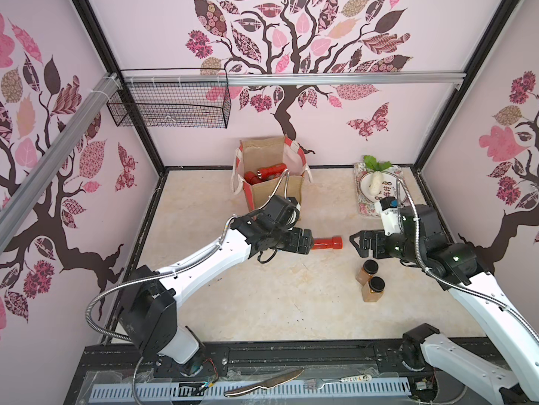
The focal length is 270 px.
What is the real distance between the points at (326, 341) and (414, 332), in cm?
24.4
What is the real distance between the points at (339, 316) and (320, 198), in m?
0.464
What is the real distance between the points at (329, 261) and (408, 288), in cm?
26.6
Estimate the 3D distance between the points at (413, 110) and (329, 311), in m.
0.836
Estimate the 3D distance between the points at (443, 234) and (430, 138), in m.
0.752
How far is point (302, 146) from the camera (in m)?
1.221
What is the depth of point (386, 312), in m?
0.841
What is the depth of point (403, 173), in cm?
120.0
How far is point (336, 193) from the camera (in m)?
1.151
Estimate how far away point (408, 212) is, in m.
0.556
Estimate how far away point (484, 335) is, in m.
0.800
